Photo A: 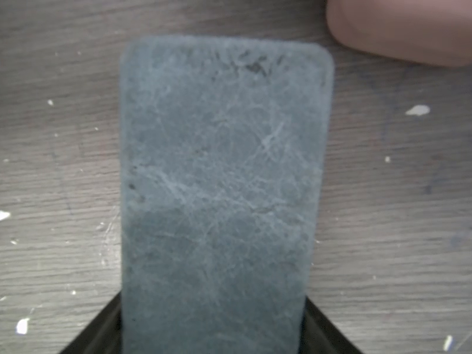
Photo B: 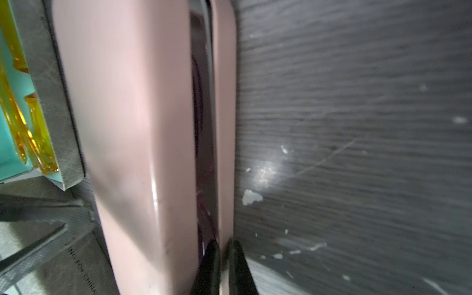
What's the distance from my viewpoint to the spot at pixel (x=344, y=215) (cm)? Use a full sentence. The z-distance from the camera to the spot at pixel (x=344, y=215) is 7.0 cm.
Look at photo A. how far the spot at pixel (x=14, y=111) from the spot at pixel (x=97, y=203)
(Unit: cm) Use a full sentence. A string stretched from the spot at pixel (x=14, y=111) to the spot at pixel (x=97, y=203) would measure 5.5 cm.
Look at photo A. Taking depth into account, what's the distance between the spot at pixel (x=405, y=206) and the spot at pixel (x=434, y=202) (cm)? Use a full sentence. The 3D distance between the spot at pixel (x=405, y=206) and the spot at pixel (x=434, y=202) comes to 1.2 cm.
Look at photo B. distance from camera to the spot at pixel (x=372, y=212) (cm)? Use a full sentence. From the lens, the spot at pixel (x=372, y=212) is about 6.5 cm away.
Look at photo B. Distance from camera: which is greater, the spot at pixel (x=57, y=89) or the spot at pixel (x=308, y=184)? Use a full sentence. In terms of distance to the camera, between the spot at pixel (x=57, y=89) and the spot at pixel (x=308, y=184) the larger belongs to the spot at pixel (x=57, y=89).
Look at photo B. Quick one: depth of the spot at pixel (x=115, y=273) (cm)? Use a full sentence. The scene depth at the spot at pixel (x=115, y=273) is 12.3 cm.
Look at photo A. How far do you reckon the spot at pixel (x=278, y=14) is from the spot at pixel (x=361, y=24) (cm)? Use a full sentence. The distance of the spot at pixel (x=278, y=14) from the spot at pixel (x=361, y=24) is about 3.2 cm.
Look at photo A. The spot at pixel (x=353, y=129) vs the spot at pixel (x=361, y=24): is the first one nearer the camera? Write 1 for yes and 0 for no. 0
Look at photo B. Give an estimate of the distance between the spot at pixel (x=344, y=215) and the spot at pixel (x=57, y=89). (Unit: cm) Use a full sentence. The distance from the spot at pixel (x=344, y=215) to the spot at pixel (x=57, y=89) is 20.0 cm.
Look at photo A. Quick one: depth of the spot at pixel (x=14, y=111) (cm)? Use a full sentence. The scene depth at the spot at pixel (x=14, y=111) is 8.4 cm.
